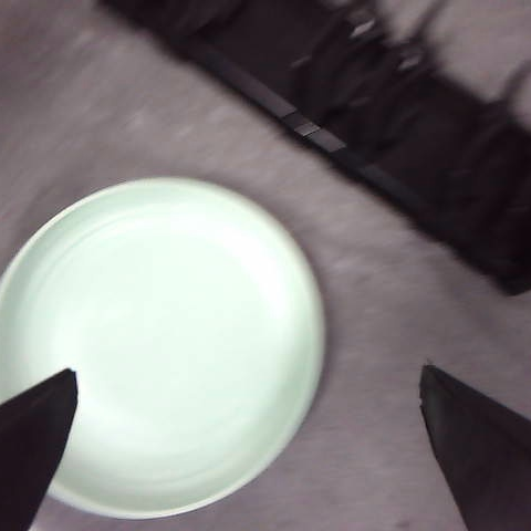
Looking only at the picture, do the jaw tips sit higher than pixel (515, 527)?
Yes.

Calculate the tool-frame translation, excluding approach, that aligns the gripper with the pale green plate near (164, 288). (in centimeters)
The gripper should go 6.0 centimeters to the left and 6.9 centimeters down.

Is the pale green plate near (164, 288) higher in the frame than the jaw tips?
Yes.

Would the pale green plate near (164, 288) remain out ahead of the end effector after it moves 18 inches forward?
no

